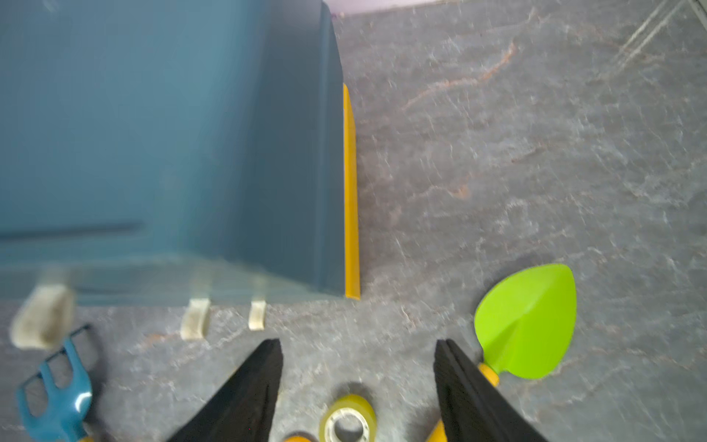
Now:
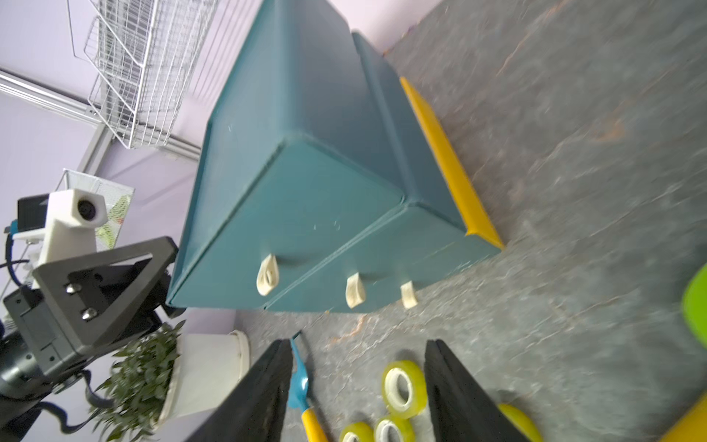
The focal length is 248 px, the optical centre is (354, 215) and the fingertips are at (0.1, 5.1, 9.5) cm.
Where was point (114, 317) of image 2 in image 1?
out of view
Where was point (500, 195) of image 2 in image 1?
[383, 213]
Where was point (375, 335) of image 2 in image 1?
[223, 332]
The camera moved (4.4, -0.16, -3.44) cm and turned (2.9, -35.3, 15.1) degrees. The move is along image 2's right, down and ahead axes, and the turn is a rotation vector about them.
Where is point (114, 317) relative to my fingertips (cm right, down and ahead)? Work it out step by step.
Match in image 1: out of view, so can't triangulate
Depth by eye: about 17.0 cm
Right of the camera: about -16.5 cm
Down from the camera: about 6.6 cm
Offset = (right, down, depth) - fingertips = (-16.5, 6.6, 17.0) - (0.1, 5.1, 9.5) = (-16.6, 1.5, 7.5) cm
Would closing now pinch that exact spot? no
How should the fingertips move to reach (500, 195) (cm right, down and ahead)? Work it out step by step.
Match in image 1: (383, 213)
Lens distortion: small
Corrected for the turn = (383, 213) rotated by (-2.9, 35.3, -15.1) degrees = (574, 192)
Disparity in x = 574 - 500 = 74 px
Pixels from centre = 574 - 354 = 220 px
Depth = (focal length * move right - pixels from centre * move ahead) / disparity = (248 * 4.4 - 220 * (-3.44)) / 74 = (1091.2 - (-756.8)) / 74 = 1848 / 74 = 25.0 cm
Right of the camera: about 14.7 cm
Down from the camera: about -1.8 cm
Offset = (right, down, depth) - fingertips = (14.7, -1.8, 25.0) - (0.1, 5.1, 9.5) = (14.6, -6.9, 15.5) cm
Would closing now pinch that exact spot? no
